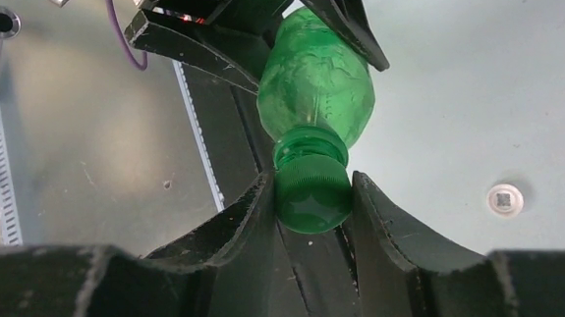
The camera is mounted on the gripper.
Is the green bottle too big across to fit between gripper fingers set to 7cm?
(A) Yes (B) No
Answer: (B) No
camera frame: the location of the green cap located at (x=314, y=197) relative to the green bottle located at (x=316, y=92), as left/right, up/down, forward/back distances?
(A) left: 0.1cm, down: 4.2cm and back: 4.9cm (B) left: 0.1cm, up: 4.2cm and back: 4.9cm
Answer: (A) left: 0.1cm, down: 4.2cm and back: 4.9cm
